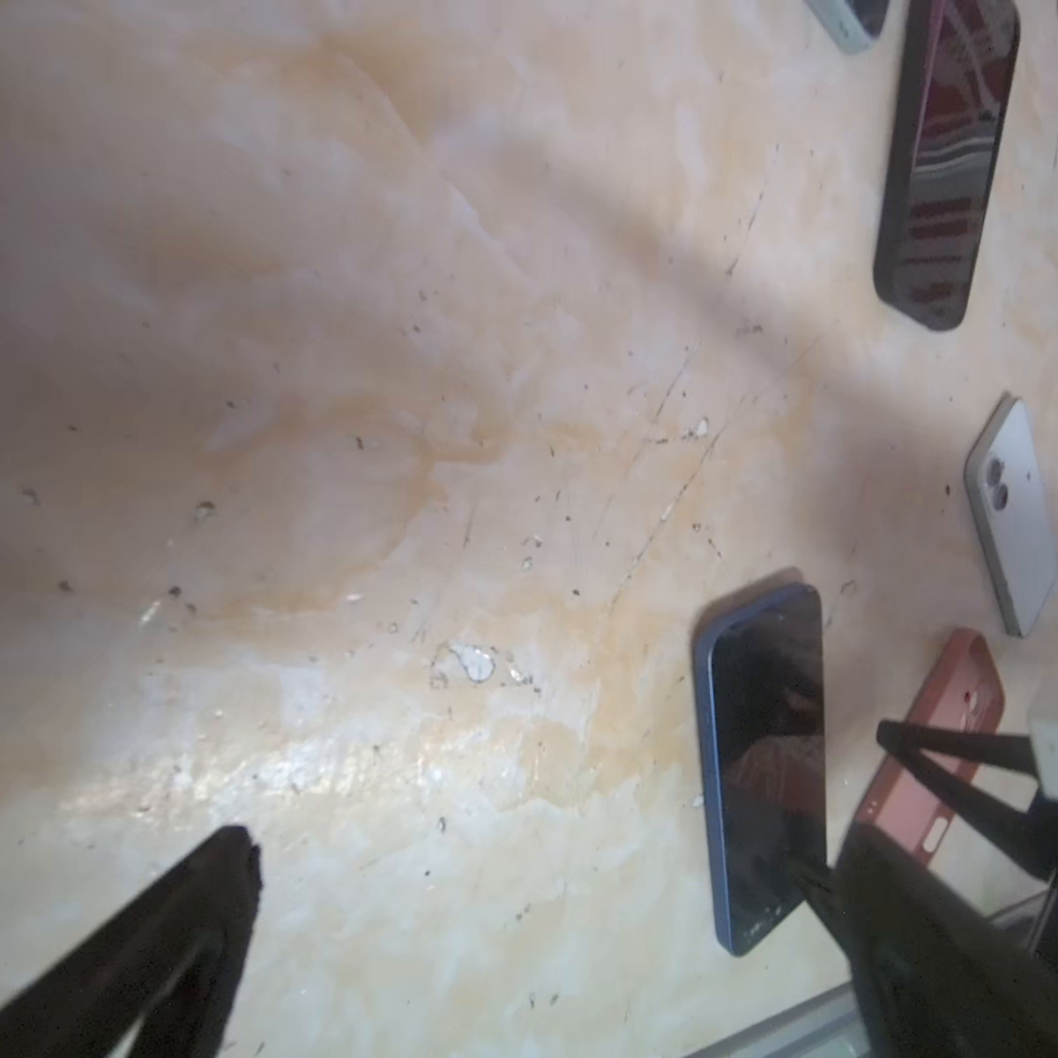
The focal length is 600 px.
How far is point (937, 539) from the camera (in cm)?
33.7
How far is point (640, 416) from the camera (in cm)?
21.0
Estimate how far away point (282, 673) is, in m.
0.152
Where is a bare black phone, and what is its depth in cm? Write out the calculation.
Position in the image: (759, 644)
Endpoints: (756, 600), (765, 935)
Size in the image = √((765 - 756)² + (935 - 600)²) = 335 px
Physical size ≈ 14.7 cm
Depth = focal length × physical size / size in the image = 600 × 14.7 / 335 = 26.3 cm
